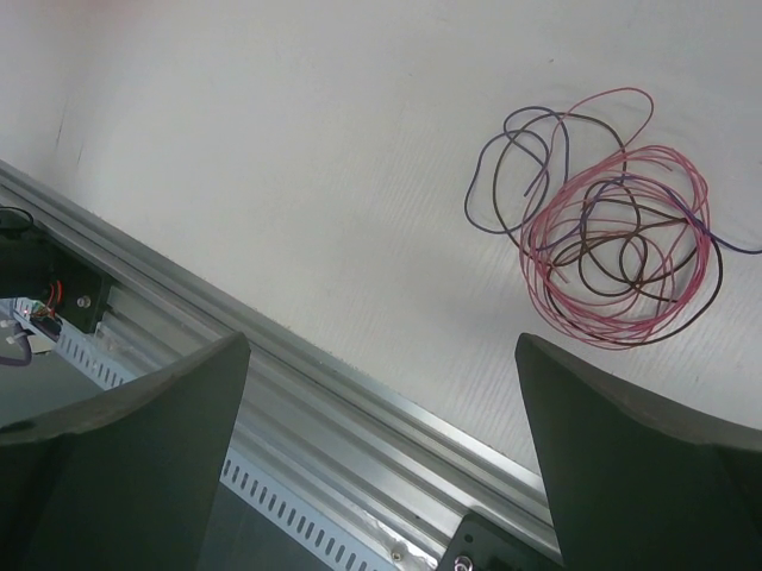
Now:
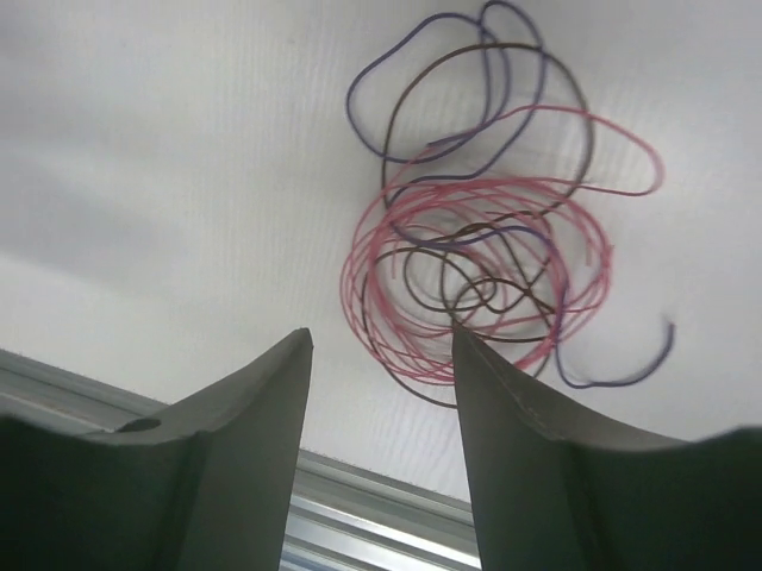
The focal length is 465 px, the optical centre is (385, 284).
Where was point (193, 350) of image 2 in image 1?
[287, 268]
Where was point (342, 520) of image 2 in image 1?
[353, 431]
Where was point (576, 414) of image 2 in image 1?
on the gripper
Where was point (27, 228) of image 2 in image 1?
[210, 169]
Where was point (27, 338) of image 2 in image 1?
[178, 245]
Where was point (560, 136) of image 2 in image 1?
[562, 150]
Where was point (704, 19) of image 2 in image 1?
[659, 93]
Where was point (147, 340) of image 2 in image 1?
[257, 257]
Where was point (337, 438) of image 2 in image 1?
[368, 354]
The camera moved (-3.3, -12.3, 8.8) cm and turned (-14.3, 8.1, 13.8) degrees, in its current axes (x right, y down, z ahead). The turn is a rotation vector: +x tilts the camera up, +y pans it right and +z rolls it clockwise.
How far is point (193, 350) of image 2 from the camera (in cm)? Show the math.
In image 1: (287, 268)
Lens distortion: small
Without the rotation = (287, 268) rotated by (14.3, -8.1, -13.8) degrees = (196, 181)
Disparity in y = 181 - 350 = -169 px
Pixels from centre = 181 - 284 = -103 px
Depth = (focal length × move down - pixels from centre × move ahead) / disparity = (465 × (-12.3) - (-103) × 8.8) / (-169) = (-5719.5 - (-906.4)) / (-169) = -4813.1 / (-169) = 28.5 cm
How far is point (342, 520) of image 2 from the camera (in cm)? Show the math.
In image 1: (353, 431)
Lens distortion: small
Without the rotation = (353, 431) rotated by (14.3, -8.1, -13.8) degrees = (311, 323)
Disparity in y = 323 - 520 = -197 px
Pixels from centre = 323 - 284 = 39 px
Depth = (focal length × move down - pixels from centre × move ahead) / disparity = (465 × (-12.3) - 39 × 8.8) / (-197) = (-5719.5 - 343.2) / (-197) = -6062.7 / (-197) = 30.8 cm
